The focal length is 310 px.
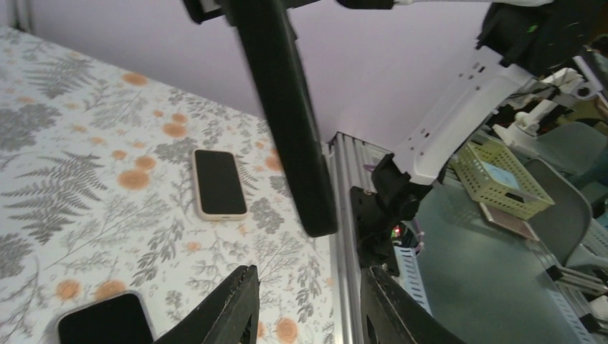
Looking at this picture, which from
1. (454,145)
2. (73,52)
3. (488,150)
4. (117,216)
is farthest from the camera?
(488,150)

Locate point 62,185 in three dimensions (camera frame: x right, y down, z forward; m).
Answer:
(-0.317, 0.019, 0.401)

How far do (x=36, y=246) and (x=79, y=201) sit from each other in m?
0.072

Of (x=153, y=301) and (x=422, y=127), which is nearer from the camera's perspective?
(x=153, y=301)

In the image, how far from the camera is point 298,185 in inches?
3.76

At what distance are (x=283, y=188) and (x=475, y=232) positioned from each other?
1.548ft

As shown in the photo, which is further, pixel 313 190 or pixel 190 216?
pixel 190 216

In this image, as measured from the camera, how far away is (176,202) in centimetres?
45.4

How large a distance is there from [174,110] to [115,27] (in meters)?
0.239

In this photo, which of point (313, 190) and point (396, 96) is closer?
point (313, 190)

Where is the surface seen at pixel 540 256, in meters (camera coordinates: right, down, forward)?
(0.579, 0.209, 0.753)

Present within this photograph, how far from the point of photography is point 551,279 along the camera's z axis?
690 millimetres

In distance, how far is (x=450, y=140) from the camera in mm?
423

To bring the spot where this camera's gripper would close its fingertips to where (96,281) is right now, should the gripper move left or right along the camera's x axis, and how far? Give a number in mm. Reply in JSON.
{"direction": "left", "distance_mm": 230}

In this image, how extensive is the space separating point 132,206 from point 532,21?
0.533 metres

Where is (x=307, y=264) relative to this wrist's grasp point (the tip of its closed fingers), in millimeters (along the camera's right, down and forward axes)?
(2, 106, 370)

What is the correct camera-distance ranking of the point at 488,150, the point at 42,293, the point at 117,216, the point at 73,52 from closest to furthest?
the point at 42,293
the point at 117,216
the point at 73,52
the point at 488,150

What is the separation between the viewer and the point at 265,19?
0.239ft

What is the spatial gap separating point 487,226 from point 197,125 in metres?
0.711

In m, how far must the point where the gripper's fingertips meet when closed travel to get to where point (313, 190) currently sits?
0.029

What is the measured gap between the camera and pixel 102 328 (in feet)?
0.981

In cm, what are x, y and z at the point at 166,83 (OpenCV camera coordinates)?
(-32.6, -20.6, 72.7)

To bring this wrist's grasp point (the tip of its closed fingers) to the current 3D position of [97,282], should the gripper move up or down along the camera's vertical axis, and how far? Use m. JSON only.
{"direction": "down", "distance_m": 0.087}

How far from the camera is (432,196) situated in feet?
2.505

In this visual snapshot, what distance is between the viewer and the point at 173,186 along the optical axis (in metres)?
0.473

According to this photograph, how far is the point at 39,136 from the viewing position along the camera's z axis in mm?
442

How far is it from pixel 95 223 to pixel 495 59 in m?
0.526
